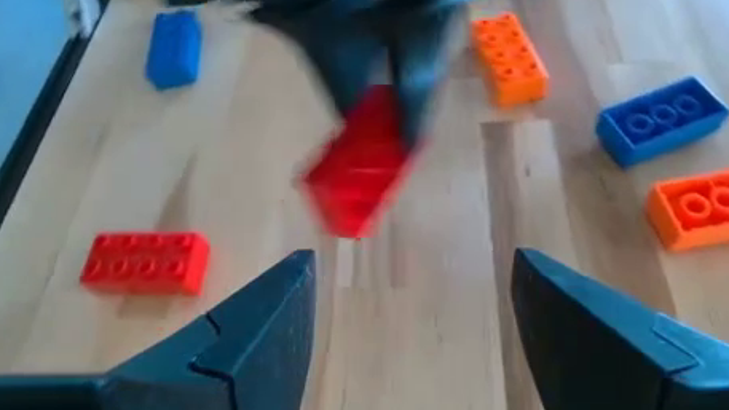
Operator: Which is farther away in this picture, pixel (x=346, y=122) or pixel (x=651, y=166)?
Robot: Pixel (x=651, y=166)
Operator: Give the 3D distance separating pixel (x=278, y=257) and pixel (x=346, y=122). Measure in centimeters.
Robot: About 11.4 centimeters
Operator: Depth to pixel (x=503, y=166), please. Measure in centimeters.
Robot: About 31.6 centimeters
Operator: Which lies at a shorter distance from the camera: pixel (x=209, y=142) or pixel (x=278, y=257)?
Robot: Pixel (x=278, y=257)
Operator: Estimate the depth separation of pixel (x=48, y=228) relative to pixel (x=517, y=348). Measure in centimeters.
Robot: About 7.3 centimeters
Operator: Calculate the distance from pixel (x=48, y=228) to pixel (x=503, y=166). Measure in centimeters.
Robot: About 29.1 centimeters
